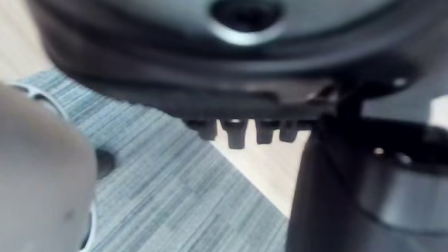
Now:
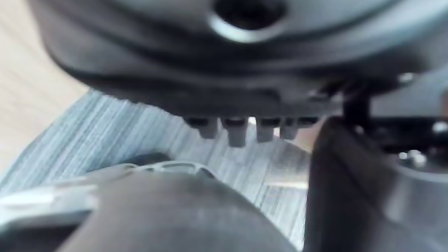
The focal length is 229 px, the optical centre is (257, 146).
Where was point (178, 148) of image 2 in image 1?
[129, 153]
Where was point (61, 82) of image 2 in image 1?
[27, 48]
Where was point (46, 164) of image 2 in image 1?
out of view
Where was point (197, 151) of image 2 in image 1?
[149, 161]
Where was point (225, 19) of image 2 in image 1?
moved
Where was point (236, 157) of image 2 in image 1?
[189, 180]
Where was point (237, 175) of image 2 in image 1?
[183, 199]
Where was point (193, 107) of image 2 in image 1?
on the gripper
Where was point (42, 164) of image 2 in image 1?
out of view
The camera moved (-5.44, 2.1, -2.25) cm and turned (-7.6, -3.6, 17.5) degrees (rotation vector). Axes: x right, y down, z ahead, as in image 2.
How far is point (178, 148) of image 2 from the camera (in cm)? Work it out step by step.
In image 1: (129, 153)
Lens distortion: small
Without the rotation = (129, 153) rotated by (7.6, 3.6, -17.5) degrees = (151, 158)
Disparity in x = 151 − 178 = -27 px
Pixels from centre = 151 − 257 = -106 px
Depth = (focal length × move right − pixels from centre × move ahead) ÷ disparity = (229 × (-5.44) − (-106) × (-2.25)) ÷ (-27) = (-1245.76 − 238.5) ÷ (-27) = -1484.26 ÷ (-27) = 55.0 cm
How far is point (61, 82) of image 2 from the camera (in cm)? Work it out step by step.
In image 1: (27, 48)
Lens distortion: too large to triangulate
Depth ≈ 41.7 cm
